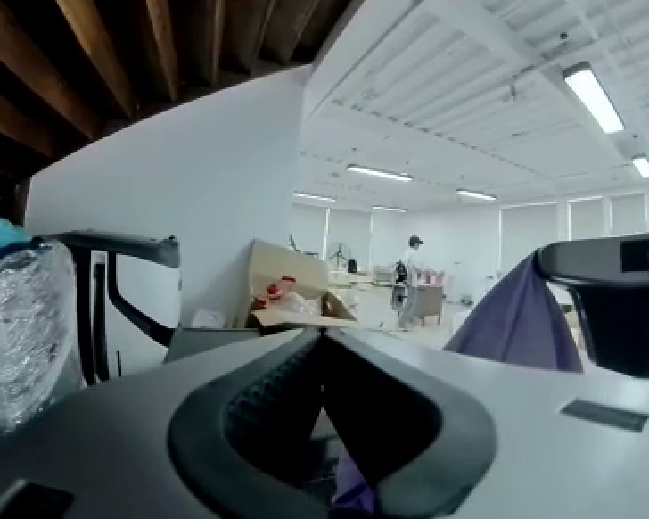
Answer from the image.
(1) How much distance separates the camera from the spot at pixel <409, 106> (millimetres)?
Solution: 2381
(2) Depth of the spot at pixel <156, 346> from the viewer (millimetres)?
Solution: 1093
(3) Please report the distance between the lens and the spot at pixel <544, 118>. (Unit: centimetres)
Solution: 210.7
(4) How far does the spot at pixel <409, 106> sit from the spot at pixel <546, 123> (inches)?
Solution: 62.2
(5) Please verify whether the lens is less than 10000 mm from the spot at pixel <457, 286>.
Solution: Yes
